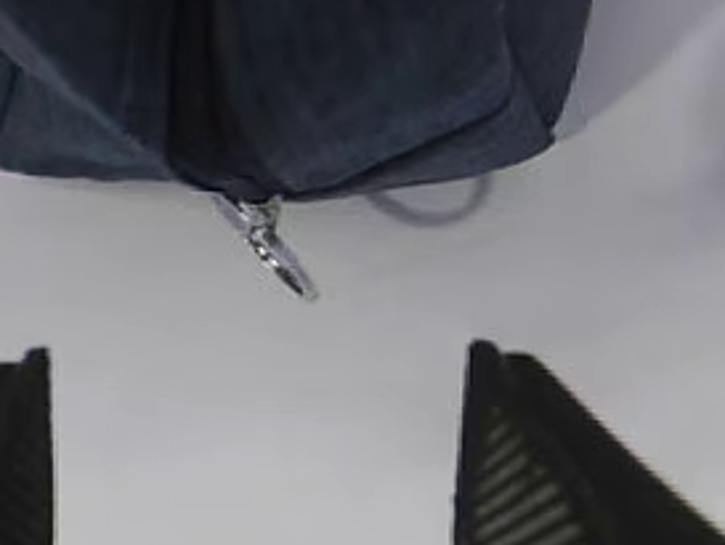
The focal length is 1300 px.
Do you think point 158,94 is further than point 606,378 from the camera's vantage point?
No

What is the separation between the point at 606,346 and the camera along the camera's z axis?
314mm

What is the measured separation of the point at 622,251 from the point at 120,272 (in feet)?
0.391

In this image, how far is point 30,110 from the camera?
0.264 m

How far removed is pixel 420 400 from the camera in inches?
12.22

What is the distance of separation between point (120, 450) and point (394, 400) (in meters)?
0.065

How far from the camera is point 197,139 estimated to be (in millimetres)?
175

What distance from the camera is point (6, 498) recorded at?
100mm

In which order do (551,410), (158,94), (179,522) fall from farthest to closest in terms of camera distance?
1. (179,522)
2. (158,94)
3. (551,410)

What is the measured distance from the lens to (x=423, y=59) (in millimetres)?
174

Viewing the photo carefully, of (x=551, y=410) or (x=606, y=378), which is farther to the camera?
(x=606, y=378)

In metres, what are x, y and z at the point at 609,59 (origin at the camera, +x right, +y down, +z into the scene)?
(0.060, -0.052, 0.318)

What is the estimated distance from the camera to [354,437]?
0.309 metres

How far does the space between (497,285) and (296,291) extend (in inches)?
1.88

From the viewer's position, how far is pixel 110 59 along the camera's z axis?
0.161 meters

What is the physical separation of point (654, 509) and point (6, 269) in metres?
0.237

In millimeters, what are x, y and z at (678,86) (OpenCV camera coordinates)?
(76, -45, 320)

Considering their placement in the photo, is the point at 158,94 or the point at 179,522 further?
the point at 179,522

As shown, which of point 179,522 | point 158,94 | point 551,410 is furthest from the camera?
point 179,522

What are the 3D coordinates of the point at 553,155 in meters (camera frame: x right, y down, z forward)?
(0.046, -0.028, 0.315)

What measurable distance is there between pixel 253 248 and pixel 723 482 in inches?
4.77

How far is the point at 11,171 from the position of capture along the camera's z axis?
0.290 m

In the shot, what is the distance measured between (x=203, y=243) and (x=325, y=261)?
29 mm
